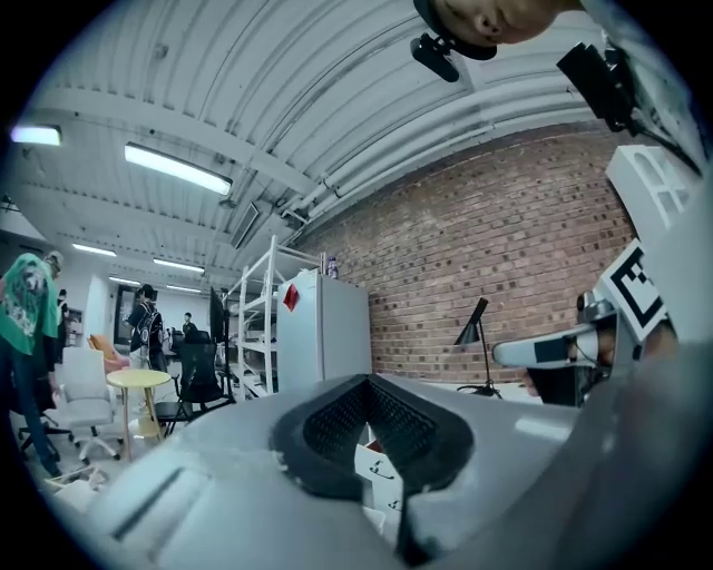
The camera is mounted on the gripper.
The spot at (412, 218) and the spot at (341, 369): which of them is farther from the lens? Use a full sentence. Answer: When the spot at (412, 218) and the spot at (341, 369) are compared by camera distance, the farther is the spot at (412, 218).
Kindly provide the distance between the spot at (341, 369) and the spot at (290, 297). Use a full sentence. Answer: The distance from the spot at (341, 369) to the spot at (290, 297) is 0.56 metres.
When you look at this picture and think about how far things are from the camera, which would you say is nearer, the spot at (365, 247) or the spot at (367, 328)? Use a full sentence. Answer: In this photo, of the spot at (365, 247) and the spot at (367, 328), the one closer to the camera is the spot at (367, 328).
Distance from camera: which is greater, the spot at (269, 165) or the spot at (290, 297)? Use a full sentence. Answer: Between the spot at (269, 165) and the spot at (290, 297), the object deeper in the scene is the spot at (269, 165).
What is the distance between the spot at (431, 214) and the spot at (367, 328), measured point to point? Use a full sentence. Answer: The distance separating the spot at (431, 214) and the spot at (367, 328) is roughly 1.00 metres.
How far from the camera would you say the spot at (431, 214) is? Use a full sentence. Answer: In this image, the depth of the spot at (431, 214) is roughly 1.15 metres.
